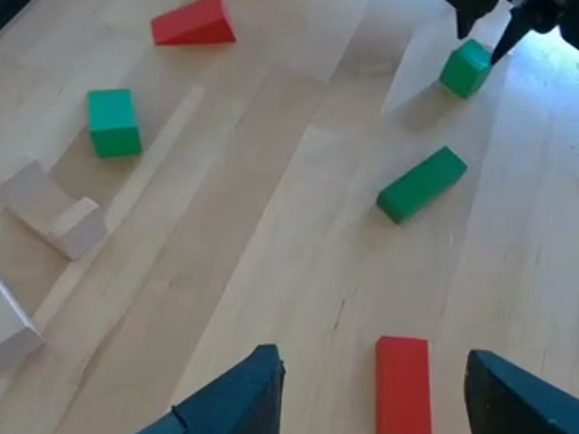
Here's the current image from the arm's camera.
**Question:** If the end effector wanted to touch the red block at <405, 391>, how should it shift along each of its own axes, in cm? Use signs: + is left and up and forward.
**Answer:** [-4, -12, 18]

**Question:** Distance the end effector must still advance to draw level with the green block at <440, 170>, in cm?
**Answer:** 31

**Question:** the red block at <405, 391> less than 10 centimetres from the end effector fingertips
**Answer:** no

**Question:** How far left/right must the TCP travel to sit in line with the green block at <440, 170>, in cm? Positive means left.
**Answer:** -7

